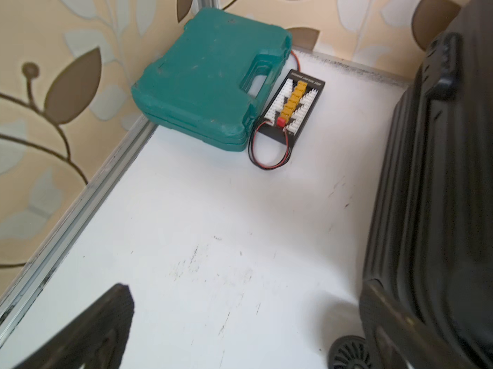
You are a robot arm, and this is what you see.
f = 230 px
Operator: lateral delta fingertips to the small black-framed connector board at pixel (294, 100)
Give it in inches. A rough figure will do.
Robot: right by 3in
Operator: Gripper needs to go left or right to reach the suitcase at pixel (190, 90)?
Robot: left
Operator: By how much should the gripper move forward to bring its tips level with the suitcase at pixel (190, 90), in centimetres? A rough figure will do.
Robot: 29cm
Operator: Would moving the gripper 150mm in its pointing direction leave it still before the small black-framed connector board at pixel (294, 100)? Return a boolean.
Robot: true
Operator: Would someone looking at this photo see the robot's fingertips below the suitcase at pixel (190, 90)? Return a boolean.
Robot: true
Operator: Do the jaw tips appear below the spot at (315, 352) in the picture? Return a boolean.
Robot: false
